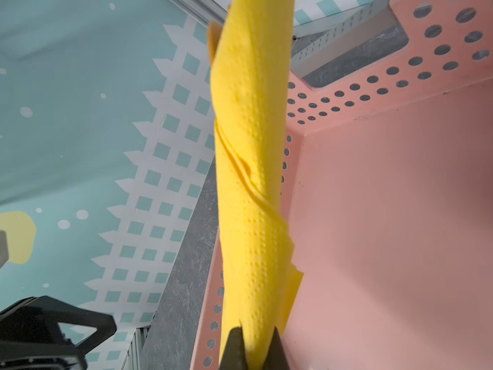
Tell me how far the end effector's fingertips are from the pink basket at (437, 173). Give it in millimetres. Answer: About 164mm.
